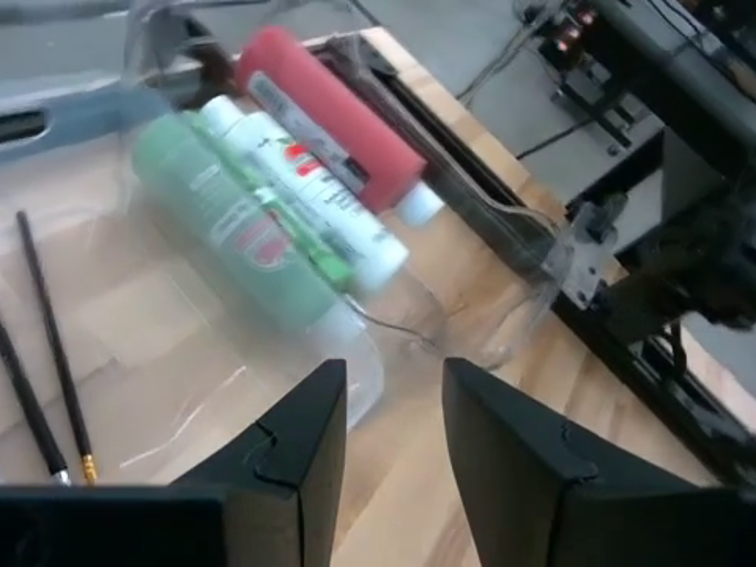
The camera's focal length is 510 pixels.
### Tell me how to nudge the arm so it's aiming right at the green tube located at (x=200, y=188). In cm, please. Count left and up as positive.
[+9.2, +1.2]

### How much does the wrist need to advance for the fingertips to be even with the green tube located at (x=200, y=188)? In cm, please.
18.1

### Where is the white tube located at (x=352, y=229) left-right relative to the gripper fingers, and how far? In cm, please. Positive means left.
+1.0

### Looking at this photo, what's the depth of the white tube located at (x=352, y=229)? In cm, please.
31.1

